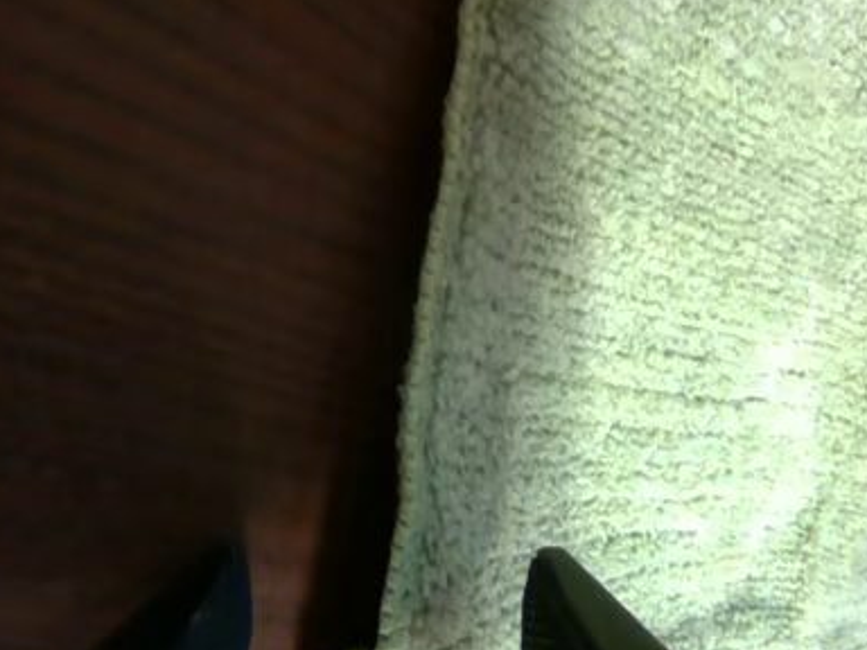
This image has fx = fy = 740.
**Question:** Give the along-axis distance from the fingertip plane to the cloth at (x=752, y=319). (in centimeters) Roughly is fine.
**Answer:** Estimated 6 centimeters.

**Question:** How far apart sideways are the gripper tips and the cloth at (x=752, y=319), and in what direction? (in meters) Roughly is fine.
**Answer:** About 0.07 meters right, I think.

